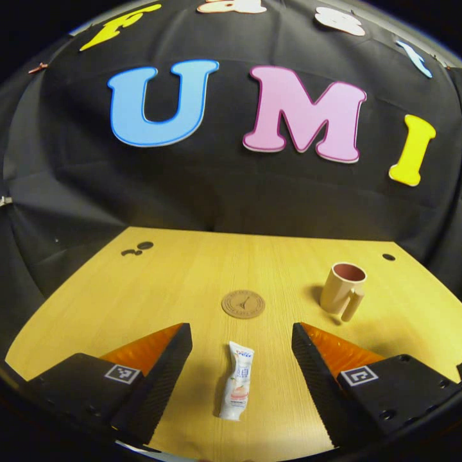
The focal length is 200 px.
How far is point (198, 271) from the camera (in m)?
0.488
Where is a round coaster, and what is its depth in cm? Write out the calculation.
Location: (243, 304)
Endpoints: (221, 304), (265, 304)
Size in pixels = 265 - 221 = 44 px
Actual size ~ 9.0 cm
Distance = focal length * actual size / size in pixels = 200 * 9.0 / 44 = 40.9 cm
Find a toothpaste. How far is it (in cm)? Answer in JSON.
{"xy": [236, 381], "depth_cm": 21.6}
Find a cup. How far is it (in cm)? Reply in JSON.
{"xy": [343, 290], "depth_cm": 35.5}
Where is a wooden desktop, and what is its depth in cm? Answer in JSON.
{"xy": [168, 282], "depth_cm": 43.7}
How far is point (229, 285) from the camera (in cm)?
45.3
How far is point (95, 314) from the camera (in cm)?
30.4
